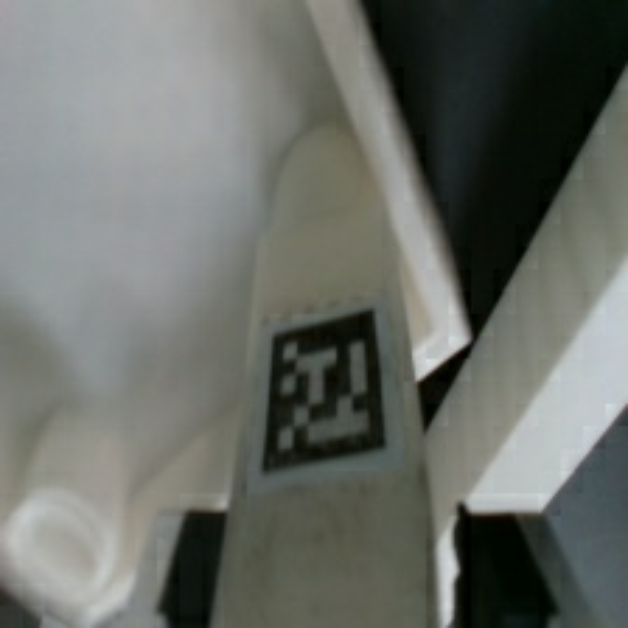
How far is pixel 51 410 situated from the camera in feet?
0.553

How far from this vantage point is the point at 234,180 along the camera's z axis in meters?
0.138

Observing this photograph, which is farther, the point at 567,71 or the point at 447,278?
the point at 447,278

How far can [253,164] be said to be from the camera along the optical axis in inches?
5.29

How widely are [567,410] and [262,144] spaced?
0.309 ft

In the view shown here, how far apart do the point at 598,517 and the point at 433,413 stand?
0.077 meters

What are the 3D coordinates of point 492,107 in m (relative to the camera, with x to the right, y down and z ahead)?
(0.046, -0.030, 0.119)

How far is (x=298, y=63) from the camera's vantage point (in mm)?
121

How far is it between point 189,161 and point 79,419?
77mm

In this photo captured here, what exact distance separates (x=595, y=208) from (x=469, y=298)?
0.041 metres

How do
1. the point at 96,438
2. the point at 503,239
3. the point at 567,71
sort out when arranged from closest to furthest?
the point at 567,71 → the point at 503,239 → the point at 96,438

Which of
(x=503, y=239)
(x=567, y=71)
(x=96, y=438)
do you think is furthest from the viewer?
(x=96, y=438)

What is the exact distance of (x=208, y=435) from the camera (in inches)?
6.94

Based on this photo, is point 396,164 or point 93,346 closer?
point 396,164

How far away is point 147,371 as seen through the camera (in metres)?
0.150

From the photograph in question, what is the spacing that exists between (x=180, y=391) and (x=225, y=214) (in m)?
0.039

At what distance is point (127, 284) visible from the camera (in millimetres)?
140

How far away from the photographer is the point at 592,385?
11.4 cm

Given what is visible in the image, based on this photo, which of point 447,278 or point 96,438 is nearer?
point 447,278

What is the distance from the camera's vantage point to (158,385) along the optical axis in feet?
0.498

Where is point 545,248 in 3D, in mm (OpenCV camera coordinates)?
(63, -9, 123)

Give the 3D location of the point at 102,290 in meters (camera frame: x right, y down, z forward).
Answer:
(-0.068, -0.003, 0.140)
